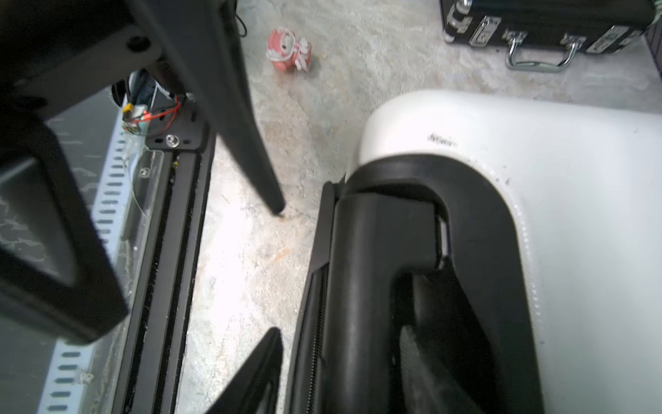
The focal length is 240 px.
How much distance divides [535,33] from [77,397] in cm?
72.2

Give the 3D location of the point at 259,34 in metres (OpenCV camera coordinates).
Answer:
(-0.110, -0.249, 0.371)

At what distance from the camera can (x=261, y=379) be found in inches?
2.69

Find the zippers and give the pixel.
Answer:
(315, 324)

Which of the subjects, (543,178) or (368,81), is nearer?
(543,178)

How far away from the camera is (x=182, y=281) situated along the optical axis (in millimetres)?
281

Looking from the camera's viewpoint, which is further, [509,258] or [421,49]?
[421,49]

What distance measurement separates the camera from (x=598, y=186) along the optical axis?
0.104 metres

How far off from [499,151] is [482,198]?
25mm

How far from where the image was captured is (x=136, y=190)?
30.3 cm

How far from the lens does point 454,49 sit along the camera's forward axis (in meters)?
0.380

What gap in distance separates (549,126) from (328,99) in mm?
279

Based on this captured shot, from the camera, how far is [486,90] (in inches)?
14.35

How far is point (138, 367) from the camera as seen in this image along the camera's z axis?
263mm

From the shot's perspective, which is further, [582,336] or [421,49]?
[421,49]

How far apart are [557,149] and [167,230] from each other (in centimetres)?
35.7

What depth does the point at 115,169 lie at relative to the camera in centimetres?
30.7

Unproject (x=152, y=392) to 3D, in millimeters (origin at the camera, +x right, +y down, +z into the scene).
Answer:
(-183, 178, 253)
